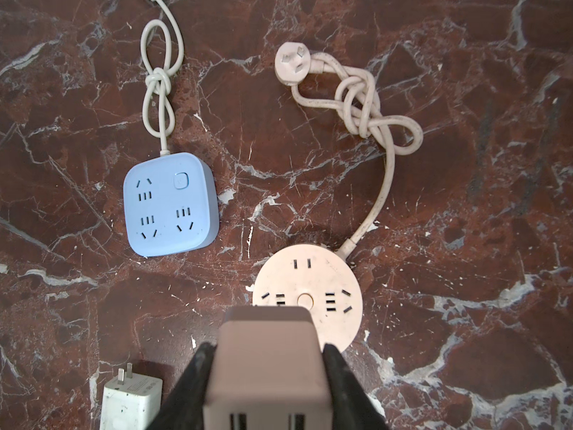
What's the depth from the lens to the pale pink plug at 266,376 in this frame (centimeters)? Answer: 8 cm
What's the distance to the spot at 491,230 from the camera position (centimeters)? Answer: 24 cm
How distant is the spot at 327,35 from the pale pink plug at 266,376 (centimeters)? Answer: 31 cm
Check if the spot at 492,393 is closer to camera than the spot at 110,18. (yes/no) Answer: yes
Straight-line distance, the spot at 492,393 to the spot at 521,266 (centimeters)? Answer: 11 cm
